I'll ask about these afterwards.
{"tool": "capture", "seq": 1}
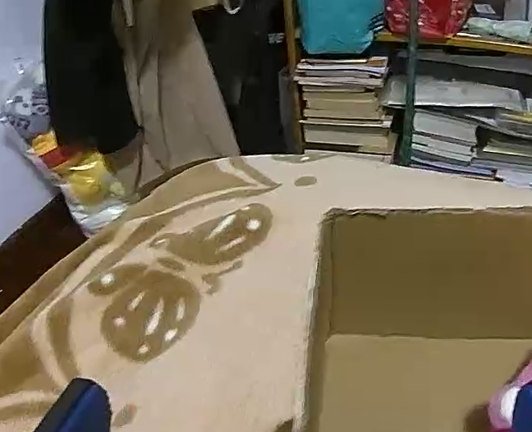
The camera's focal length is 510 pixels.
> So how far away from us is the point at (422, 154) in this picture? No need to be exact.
about 1100 mm
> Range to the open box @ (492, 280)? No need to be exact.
about 281 mm
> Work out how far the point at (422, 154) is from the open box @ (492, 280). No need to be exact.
about 865 mm
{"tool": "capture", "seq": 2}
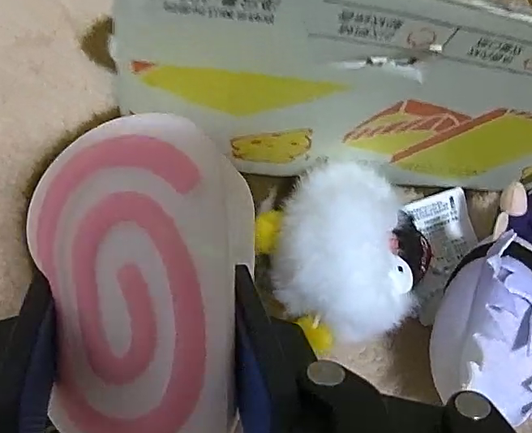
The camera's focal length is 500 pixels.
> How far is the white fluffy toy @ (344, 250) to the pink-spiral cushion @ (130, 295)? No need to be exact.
about 79 mm
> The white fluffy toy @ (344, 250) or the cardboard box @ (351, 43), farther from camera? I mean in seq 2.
the white fluffy toy
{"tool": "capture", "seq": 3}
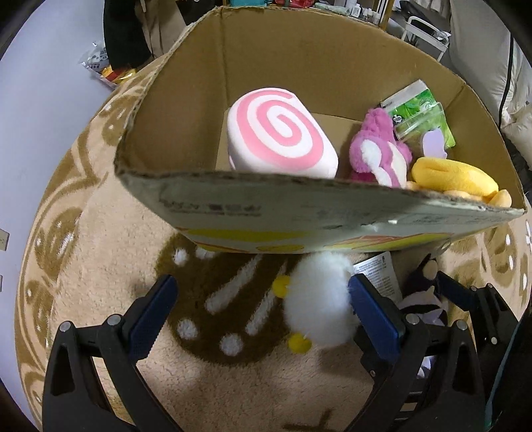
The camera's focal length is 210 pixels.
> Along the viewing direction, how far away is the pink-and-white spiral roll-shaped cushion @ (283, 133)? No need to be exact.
about 105 mm
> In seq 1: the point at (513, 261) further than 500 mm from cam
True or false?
false
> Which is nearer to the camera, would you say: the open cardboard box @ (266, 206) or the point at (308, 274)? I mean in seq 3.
the open cardboard box @ (266, 206)
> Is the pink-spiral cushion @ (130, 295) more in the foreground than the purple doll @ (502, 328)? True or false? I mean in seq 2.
true
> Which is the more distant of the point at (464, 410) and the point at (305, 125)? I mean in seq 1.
the point at (305, 125)
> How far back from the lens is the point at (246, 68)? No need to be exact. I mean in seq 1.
about 1147 mm
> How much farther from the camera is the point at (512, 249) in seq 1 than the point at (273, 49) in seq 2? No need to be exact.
147 mm
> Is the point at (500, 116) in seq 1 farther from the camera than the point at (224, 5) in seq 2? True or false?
true
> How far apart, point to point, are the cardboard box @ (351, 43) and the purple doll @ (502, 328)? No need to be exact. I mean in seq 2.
about 95 mm
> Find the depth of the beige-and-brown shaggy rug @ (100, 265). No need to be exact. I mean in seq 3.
about 134 mm
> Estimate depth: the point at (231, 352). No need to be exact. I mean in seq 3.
about 122 mm
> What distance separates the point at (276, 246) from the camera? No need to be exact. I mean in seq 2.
about 174 mm
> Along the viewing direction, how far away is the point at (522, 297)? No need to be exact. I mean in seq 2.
about 145 mm
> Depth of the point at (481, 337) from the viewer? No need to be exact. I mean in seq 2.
about 138 mm
